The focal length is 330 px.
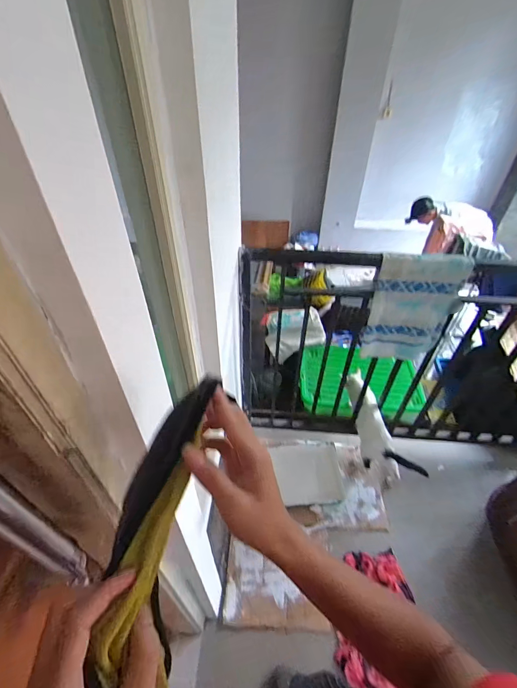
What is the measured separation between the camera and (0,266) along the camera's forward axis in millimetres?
222

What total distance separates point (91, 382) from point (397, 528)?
1.618 metres

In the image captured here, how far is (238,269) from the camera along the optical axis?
106.0cm

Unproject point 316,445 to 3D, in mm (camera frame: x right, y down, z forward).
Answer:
(282, 492, 1607)

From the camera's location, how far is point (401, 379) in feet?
4.751

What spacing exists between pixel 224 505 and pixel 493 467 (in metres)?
1.666

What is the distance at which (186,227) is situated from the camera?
2.056 feet

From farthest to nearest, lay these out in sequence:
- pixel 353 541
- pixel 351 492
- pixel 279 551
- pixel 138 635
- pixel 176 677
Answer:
pixel 351 492 → pixel 353 541 → pixel 176 677 → pixel 279 551 → pixel 138 635

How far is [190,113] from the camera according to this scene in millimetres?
506

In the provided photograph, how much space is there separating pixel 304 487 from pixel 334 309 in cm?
119.5

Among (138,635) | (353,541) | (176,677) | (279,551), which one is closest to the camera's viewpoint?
(138,635)

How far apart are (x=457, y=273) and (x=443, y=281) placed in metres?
0.042

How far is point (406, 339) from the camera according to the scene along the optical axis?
3.978ft

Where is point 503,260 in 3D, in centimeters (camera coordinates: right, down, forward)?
(158.6, -54.3, 215.2)

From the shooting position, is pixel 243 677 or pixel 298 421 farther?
pixel 298 421

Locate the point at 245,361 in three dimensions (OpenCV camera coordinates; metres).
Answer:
(-0.053, 0.072, 1.355)

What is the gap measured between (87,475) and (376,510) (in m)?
1.419

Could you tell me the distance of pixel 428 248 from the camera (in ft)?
8.429

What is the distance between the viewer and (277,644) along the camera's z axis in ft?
3.725

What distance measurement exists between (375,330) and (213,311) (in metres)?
0.676

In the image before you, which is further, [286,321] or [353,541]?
[286,321]

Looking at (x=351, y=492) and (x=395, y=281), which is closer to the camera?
(x=395, y=281)

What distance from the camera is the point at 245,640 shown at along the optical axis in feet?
3.771
